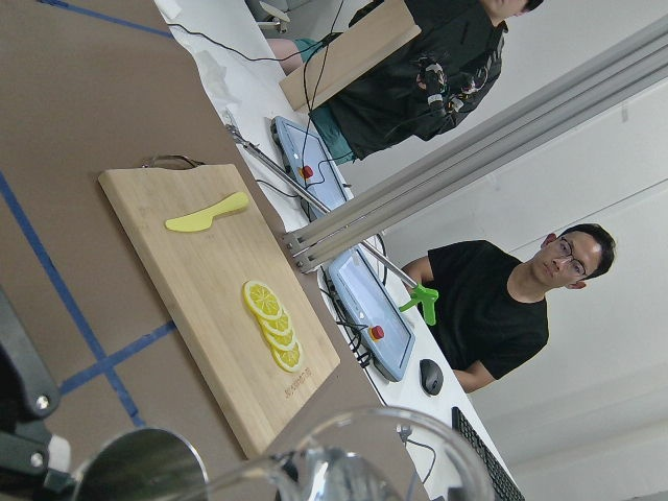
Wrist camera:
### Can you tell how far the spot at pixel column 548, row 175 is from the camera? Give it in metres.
2.37 m

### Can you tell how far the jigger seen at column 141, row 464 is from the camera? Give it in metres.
0.21 m

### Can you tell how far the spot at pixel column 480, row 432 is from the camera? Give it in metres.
1.40 m

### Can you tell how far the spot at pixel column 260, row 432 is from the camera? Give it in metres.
0.50 m

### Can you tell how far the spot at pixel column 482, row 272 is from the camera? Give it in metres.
1.71 m

